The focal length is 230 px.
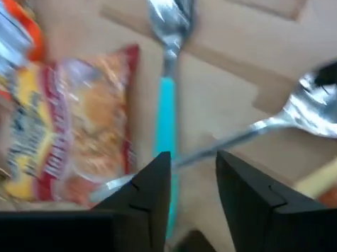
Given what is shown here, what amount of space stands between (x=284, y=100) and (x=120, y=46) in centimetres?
13.5

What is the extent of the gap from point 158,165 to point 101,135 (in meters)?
0.09

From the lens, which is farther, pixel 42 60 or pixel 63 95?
pixel 42 60

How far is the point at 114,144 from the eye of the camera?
0.549ft

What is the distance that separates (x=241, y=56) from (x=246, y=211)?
10.9 centimetres

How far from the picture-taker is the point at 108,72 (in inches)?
6.86

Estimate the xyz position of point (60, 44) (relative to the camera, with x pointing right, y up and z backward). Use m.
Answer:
(-0.104, 0.079, -0.226)

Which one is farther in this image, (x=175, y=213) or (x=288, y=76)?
(x=175, y=213)

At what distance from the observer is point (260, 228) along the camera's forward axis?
67 mm

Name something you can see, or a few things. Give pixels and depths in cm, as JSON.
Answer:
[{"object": "plain metal spoon", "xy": [334, 105], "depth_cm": 11.7}, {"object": "teal-handled spoon", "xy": [165, 105], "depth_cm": 16.4}, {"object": "noodle packet", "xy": [72, 126], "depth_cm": 16.4}]

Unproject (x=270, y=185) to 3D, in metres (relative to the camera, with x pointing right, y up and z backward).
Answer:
(0.032, -0.019, -0.072)

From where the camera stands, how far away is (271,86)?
0.14 m

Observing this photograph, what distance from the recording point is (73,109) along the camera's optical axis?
0.545ft

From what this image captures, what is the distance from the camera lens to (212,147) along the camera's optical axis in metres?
0.16

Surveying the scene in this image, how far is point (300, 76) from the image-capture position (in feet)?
0.45

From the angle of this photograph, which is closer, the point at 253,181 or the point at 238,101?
the point at 253,181

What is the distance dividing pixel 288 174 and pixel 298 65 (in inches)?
2.65

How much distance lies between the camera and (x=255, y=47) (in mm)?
148
